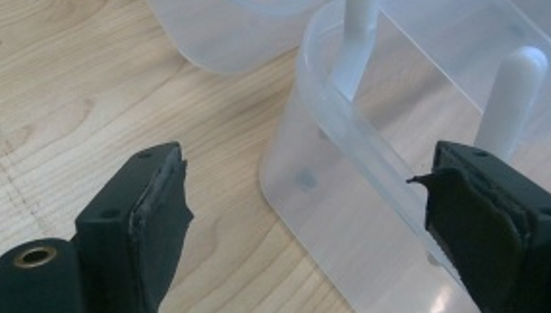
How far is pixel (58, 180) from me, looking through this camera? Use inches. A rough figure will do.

I'd say 8 in.

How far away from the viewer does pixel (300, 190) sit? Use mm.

Roughly 239 mm from the viewpoint.

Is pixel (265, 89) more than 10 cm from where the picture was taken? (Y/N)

Y

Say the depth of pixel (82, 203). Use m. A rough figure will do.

The camera is 0.21 m from pixel (82, 203).

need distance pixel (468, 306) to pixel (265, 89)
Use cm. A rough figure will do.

The distance is about 18 cm.

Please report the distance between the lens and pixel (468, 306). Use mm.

The camera is 231 mm from pixel (468, 306).

